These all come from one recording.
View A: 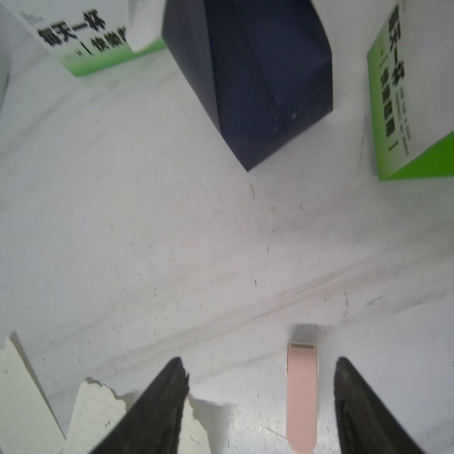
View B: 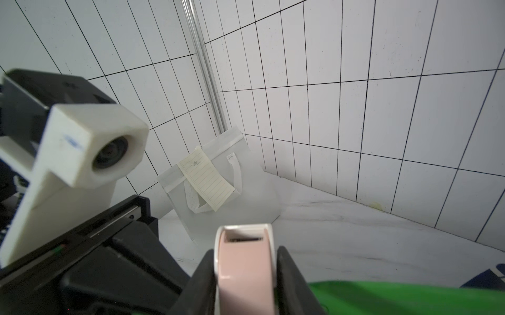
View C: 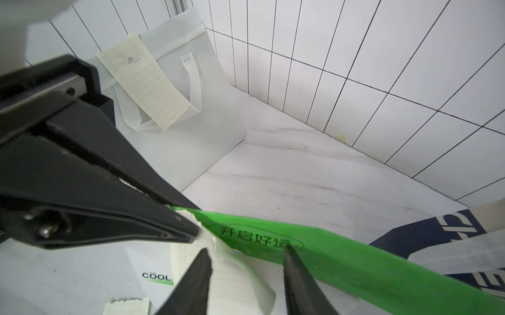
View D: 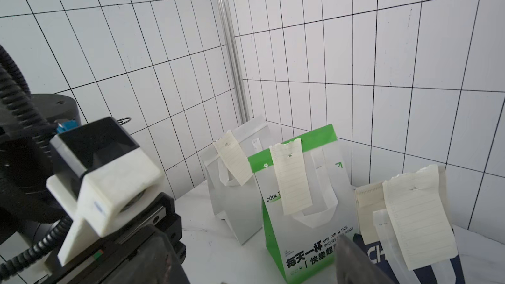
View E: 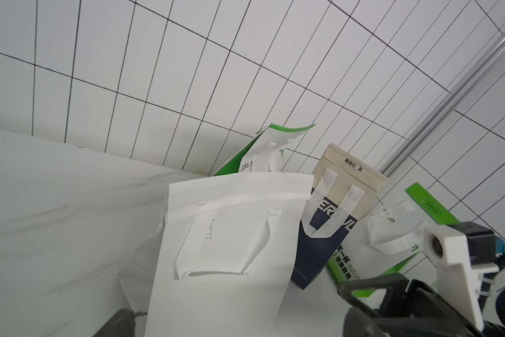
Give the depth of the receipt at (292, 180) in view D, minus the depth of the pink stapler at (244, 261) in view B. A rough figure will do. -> 35 centimeters
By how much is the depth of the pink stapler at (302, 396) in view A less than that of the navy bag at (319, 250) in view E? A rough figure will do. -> 30 centimeters
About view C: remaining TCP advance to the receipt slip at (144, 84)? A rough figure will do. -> 24 centimeters
